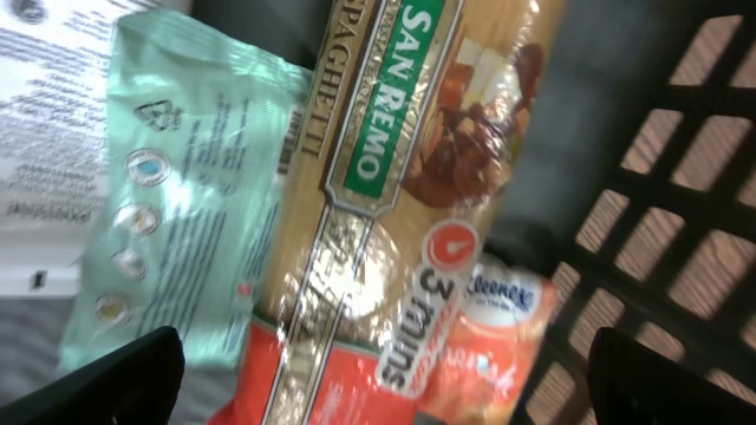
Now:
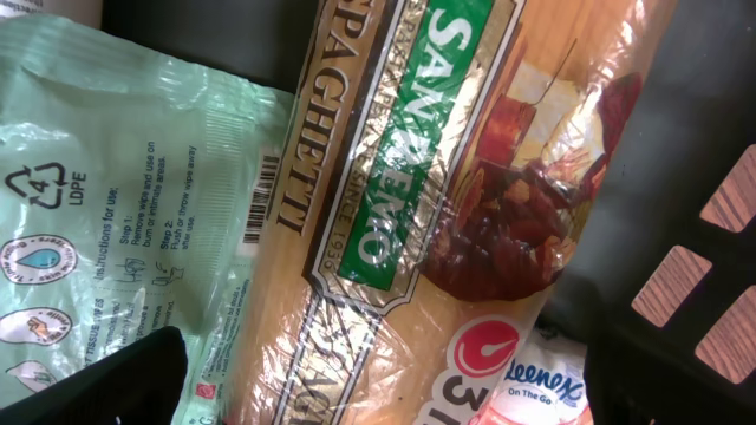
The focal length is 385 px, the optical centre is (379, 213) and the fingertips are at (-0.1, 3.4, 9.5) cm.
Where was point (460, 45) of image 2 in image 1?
[423, 29]
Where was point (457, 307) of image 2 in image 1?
[429, 213]
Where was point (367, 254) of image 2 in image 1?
[364, 171]
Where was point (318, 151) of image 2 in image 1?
[330, 99]
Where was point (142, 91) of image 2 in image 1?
[217, 60]
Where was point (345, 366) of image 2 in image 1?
[348, 259]
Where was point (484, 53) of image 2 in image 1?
[440, 34]
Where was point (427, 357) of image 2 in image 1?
[407, 252]
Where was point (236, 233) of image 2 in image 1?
[272, 165]
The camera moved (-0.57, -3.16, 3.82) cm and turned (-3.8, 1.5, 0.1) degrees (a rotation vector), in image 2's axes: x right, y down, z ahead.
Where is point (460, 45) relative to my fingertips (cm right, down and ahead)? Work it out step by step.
In image 1: (423, 29)
Lens distortion: small
With the camera's turn undone = (423, 29) rotated by (3.8, -1.5, -0.1) degrees = (414, -3)
Shift in y = -3 - 45 = -48 px
Pixels from centre = -3 - 213 = -216 px
Depth = (focal length * move down - pixels from centre * move ahead) / shift = (385 * (-3.16) - (-216) * 3.82) / (-48) = (-1216.6 - (-825.12)) / (-48) = -391.48 / (-48) = 8.2 cm
Right of the camera = (x - centre x) * depth / focal length = (460 - 379) * 8.2 / 385 = 1.7 cm
Down from the camera = (y - centre y) * depth / focal length = (45 - 213) * 8.2 / 385 = -3.6 cm
Offset = (right, down, depth) - fingertips = (1.7, -3.6, 8.2) - (-0.1, 3.4, 9.5) = (1.8, -7.0, -1.3) cm
Is that point where the fingertips would close? no
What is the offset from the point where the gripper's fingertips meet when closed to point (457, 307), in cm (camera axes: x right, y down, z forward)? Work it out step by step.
In image 1: (429, 213)
Lens distortion: small
With the camera's turn undone = (429, 213) rotated by (3.8, -1.5, -0.1) degrees = (419, 187)
Shift in y = 187 - 307 = -120 px
Pixels from centre = 187 - 213 = -26 px
Depth = (focal length * move down - pixels from centre * move ahead) / shift = (385 * (-3.16) - (-26) * 3.82) / (-120) = (-1216.6 - (-99.32)) / (-120) = -1117.28 / (-120) = 9.3 cm
Right of the camera = (x - centre x) * depth / focal length = (457 - 379) * 9.3 / 385 = 1.9 cm
Down from the camera = (y - centre y) * depth / focal length = (307 - 213) * 9.3 / 385 = 2.3 cm
Offset = (right, down, depth) - fingertips = (1.9, 2.3, 9.3) - (-0.1, 3.4, 9.5) = (2.0, -1.1, -0.2) cm
Is that point where the fingertips would close? maybe
